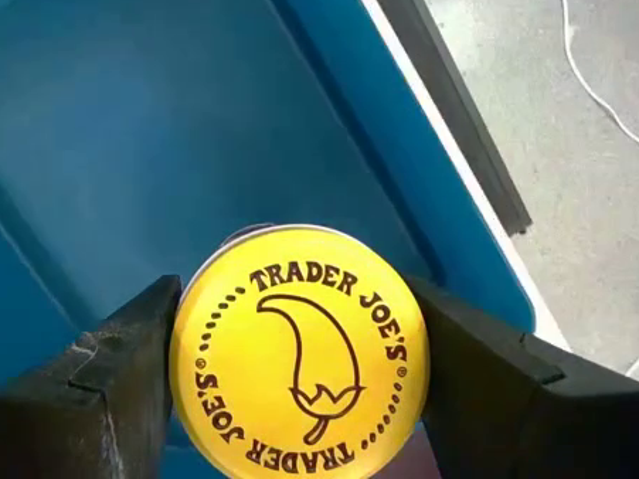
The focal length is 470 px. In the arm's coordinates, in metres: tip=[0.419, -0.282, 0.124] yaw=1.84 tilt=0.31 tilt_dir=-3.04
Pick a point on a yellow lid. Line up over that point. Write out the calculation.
Yellow lid: pixel (296, 352)
Spot straight below the gripper: (299, 301)
Error right in the image ~ -0.006 m
Error up in the image ~ -0.003 m
Image right, in the arm's axes = (cos(yaw), sin(yaw)) = (cos(1.84), sin(1.84)) = (-0.266, 0.964)
Image up, in the arm's axes = (-sin(yaw), cos(yaw)) = (-0.964, -0.266)
Move = error right * image right + error up * image up = -0.006 * (-0.266, 0.964) + (-0.003) * (-0.964, -0.266) = (0.004, -0.005) m
Goal = tip + move = (0.419, -0.282) + (0.004, -0.005) = (0.423, -0.287) m
Distance to move = sqrt(0.004**2 + (-0.005)**2) = 0.006 m
Lined up before moving (within 0.02 m)? 0.006 < 0.02, so yes
